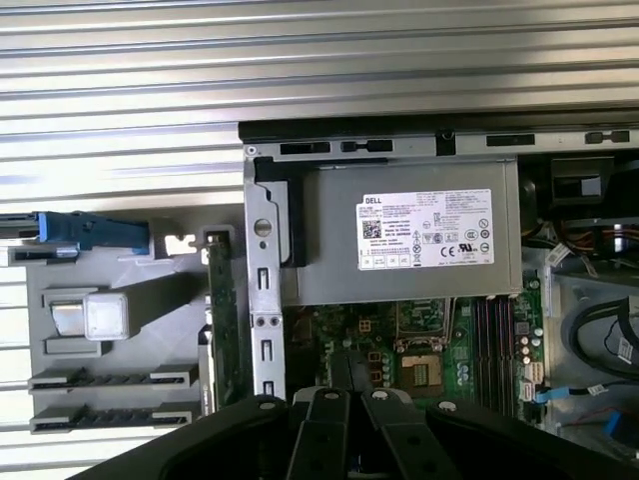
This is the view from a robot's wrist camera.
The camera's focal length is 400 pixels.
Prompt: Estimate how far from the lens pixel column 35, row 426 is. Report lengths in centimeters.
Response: 35.0 centimeters

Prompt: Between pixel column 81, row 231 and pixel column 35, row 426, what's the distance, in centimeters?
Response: 22.9 centimeters

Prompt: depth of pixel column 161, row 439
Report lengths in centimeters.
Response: 8.8 centimeters

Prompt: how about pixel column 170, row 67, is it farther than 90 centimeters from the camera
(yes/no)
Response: no

